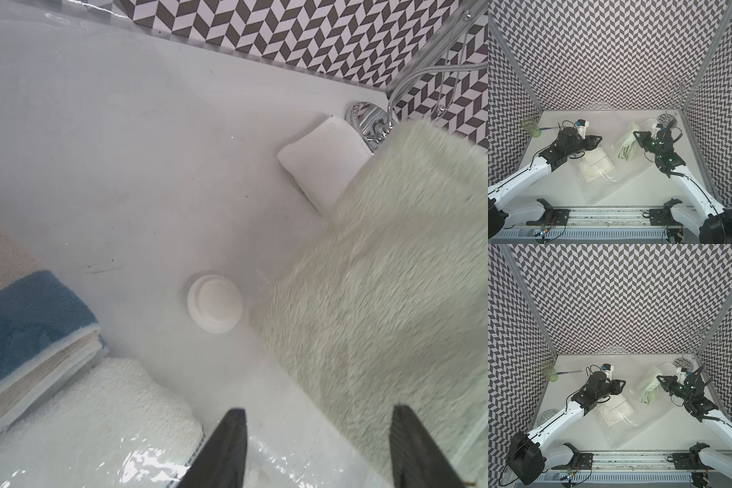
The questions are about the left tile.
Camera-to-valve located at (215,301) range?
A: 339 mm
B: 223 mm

A

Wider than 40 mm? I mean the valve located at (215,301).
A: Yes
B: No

A

